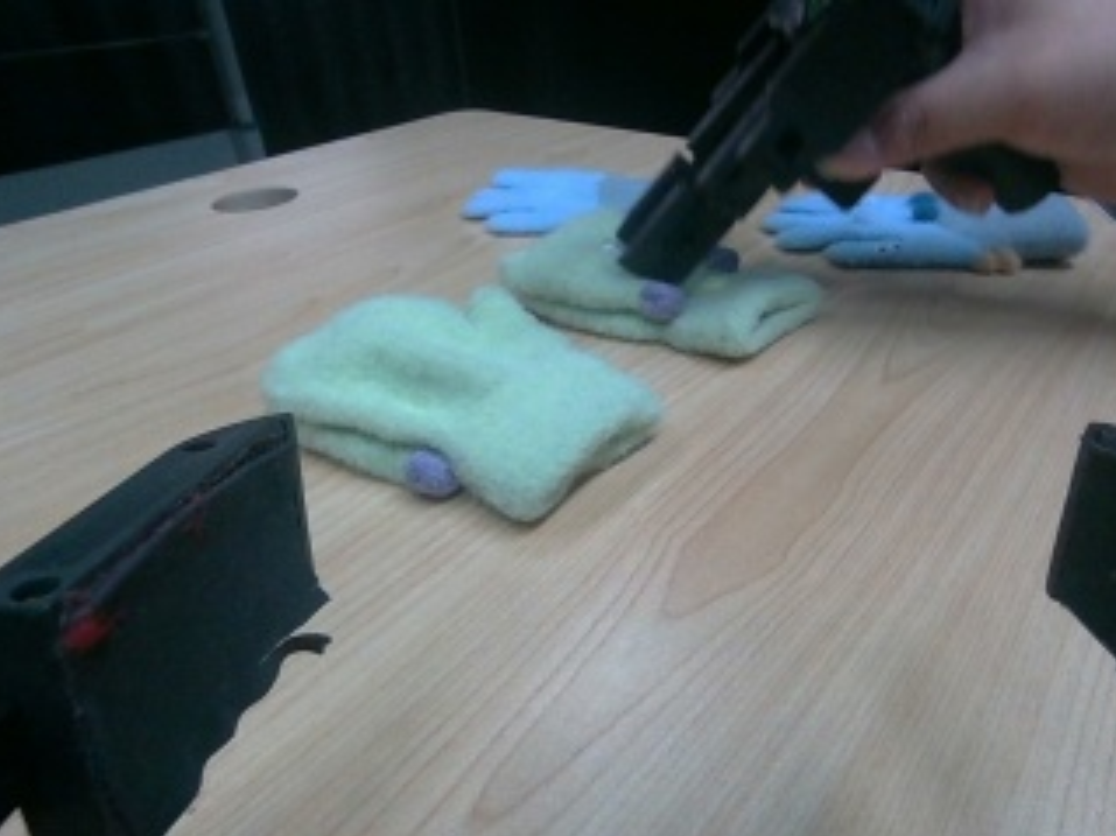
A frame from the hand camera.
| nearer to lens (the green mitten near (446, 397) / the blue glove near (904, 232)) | the green mitten |
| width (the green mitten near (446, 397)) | 0.100 m |
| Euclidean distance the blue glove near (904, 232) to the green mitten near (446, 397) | 0.235 m |
